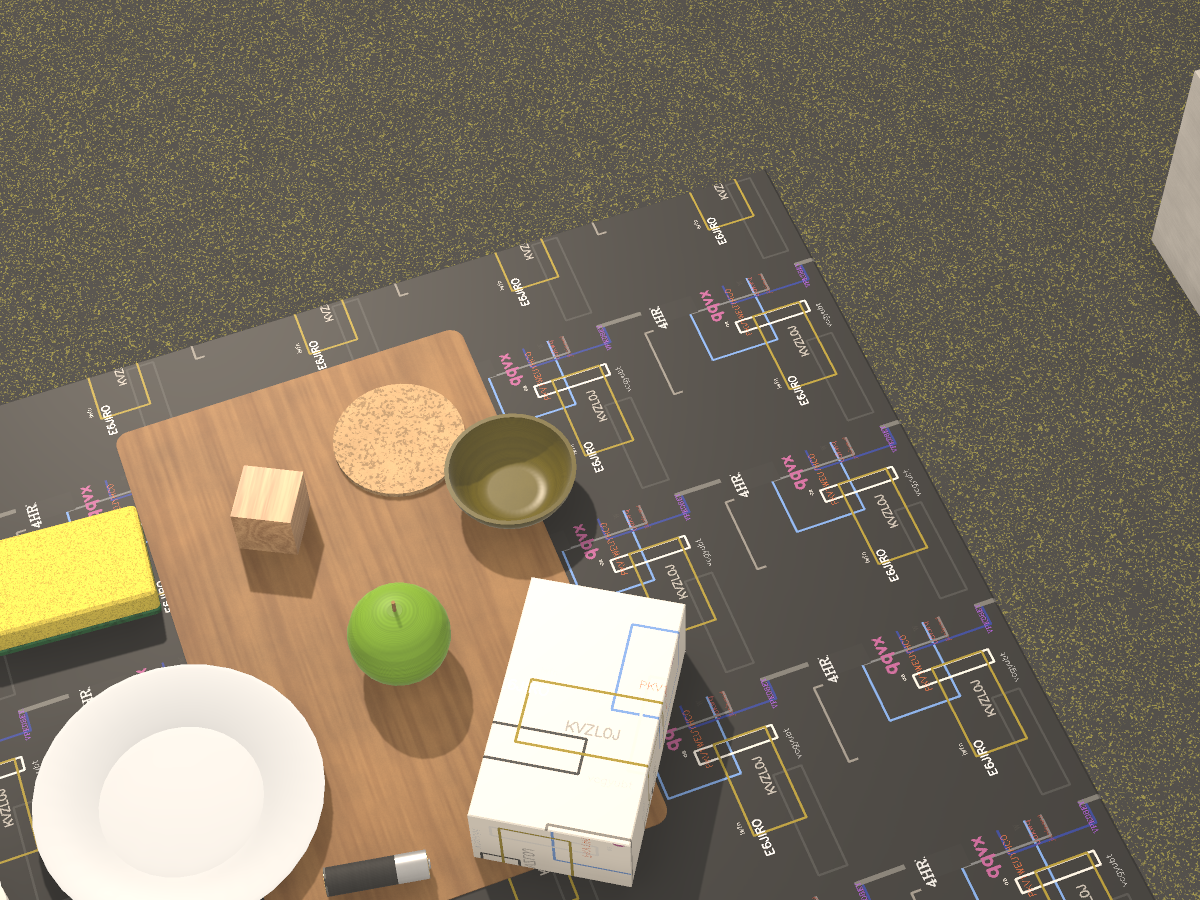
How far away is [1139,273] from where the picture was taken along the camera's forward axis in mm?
2569

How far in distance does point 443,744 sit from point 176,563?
0.761 feet

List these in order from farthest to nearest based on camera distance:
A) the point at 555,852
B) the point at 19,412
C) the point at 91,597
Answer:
the point at 19,412, the point at 91,597, the point at 555,852

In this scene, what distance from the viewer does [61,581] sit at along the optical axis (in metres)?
1.654

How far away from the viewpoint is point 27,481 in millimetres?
1731

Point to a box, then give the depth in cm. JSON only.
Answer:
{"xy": [578, 732], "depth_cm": 154.3}

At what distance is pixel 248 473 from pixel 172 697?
0.162 metres

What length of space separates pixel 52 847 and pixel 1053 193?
1.444m

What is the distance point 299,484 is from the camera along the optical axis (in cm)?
167.4

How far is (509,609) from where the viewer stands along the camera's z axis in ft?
5.459

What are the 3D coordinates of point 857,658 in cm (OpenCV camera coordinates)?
(16.9, 13.7, 163.8)

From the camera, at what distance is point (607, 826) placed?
4.947 feet

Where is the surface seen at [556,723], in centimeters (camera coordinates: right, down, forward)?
(-2.7, 17.0, 154.7)

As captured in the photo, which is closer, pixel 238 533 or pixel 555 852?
pixel 555 852

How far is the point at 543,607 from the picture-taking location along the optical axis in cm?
159.3

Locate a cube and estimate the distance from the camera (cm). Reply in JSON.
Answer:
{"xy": [270, 509], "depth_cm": 166.4}

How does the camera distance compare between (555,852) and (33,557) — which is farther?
(33,557)

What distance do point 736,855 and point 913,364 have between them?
1035 mm

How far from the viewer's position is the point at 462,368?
5.819 feet
